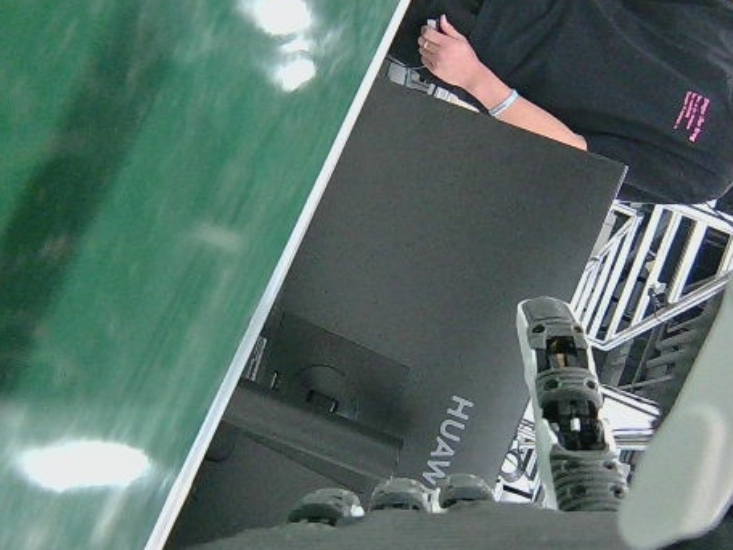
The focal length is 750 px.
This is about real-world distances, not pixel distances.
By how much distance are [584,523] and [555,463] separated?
94 millimetres

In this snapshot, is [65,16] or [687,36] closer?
[65,16]

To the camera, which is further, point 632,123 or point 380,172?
point 632,123

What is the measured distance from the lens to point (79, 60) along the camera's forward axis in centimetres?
13.2

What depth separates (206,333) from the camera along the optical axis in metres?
0.227

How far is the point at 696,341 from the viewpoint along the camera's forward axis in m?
0.080

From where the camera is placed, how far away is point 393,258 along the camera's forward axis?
0.615 m

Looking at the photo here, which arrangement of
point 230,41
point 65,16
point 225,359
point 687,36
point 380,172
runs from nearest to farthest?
point 65,16 < point 230,41 < point 225,359 < point 380,172 < point 687,36

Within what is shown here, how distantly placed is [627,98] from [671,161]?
17.7cm

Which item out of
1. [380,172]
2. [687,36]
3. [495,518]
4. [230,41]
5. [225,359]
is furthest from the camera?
[687,36]

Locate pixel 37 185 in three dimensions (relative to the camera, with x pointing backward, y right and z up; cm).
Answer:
(-13.3, -5.6, 1.5)

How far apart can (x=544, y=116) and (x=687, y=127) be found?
0.305 metres

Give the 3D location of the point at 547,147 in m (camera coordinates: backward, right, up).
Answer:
(-0.574, 0.139, 0.098)

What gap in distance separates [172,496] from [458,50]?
141.4 cm

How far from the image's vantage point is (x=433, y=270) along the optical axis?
605 millimetres

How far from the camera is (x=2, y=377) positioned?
14.3cm

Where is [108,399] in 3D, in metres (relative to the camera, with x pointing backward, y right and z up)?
(-0.185, -0.063, -0.031)

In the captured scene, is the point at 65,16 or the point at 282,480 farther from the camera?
the point at 282,480

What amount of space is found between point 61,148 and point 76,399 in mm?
62

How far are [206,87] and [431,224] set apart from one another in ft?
1.438

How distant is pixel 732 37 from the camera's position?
5.176 ft

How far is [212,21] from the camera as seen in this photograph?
16.7cm

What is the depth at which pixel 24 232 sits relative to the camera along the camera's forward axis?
0.134m
